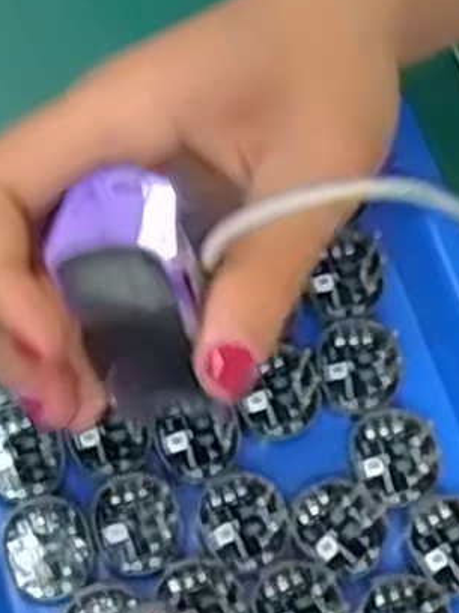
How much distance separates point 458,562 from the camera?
317mm

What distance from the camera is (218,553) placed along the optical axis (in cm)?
31.4

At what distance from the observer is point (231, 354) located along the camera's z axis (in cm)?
23.1

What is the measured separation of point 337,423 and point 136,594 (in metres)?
0.077

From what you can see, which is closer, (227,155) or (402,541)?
(227,155)

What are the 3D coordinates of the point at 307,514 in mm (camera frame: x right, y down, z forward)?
(22, 60, 321)

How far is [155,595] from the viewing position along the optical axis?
0.308 m

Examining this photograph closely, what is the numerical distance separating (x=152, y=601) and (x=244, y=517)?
0.118 feet

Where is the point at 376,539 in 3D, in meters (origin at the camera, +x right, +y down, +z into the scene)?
(0.042, 0.067, 0.320)

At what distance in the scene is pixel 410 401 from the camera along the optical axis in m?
0.332

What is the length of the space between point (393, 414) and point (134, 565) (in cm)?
8.8

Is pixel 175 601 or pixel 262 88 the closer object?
pixel 262 88

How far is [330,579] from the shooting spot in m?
0.314

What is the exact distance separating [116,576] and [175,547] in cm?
1.9

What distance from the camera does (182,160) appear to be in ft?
0.767

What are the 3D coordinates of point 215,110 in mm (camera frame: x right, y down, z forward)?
(-3, -40, 233)

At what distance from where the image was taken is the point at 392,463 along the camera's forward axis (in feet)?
1.077

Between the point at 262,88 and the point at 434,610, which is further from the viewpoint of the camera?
the point at 434,610

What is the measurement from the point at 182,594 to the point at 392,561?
60 millimetres

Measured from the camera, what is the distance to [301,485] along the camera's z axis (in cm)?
32.4

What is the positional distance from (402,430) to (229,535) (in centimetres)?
6.0
